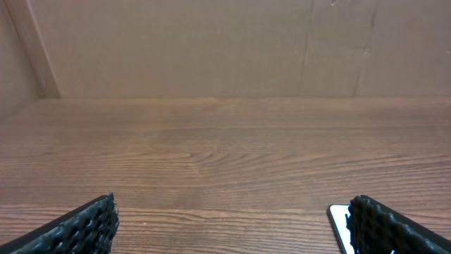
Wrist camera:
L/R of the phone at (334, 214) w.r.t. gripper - Right
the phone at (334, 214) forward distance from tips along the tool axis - 5.2 in
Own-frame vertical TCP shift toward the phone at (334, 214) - Down
